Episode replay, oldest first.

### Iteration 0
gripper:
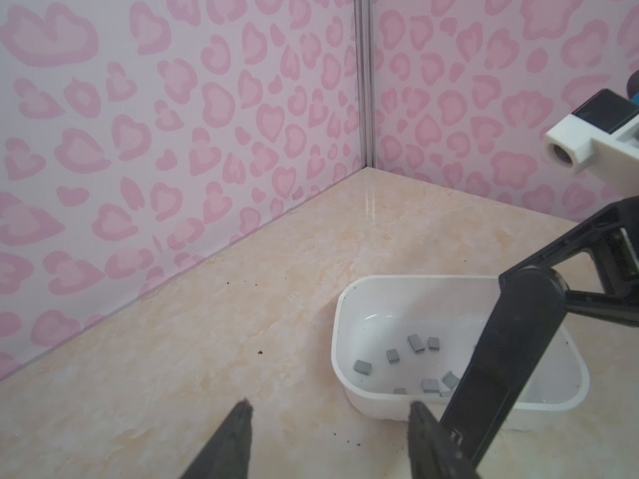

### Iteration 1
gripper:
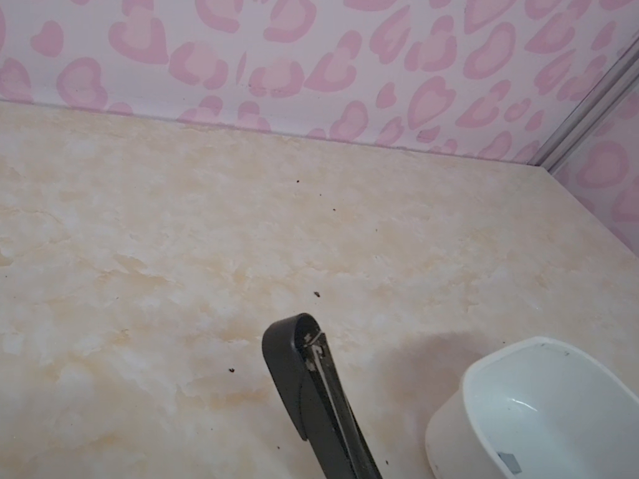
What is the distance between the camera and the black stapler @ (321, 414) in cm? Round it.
22

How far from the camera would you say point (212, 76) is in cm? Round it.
53

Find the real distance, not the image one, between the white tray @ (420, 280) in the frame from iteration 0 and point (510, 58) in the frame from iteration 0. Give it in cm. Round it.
47

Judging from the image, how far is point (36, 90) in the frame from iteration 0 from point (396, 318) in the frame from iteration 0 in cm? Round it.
57

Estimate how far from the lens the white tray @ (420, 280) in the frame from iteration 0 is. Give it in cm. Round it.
40

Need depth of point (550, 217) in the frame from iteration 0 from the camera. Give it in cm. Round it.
57

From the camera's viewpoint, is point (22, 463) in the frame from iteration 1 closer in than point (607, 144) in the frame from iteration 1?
Yes

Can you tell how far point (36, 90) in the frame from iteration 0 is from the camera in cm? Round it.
41

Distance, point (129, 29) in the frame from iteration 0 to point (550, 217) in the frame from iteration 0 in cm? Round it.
77

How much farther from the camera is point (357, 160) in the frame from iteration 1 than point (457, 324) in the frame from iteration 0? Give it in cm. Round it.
22

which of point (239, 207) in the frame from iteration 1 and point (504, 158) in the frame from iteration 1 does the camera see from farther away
point (504, 158) in the frame from iteration 1

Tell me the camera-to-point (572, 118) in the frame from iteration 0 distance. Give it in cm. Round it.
21

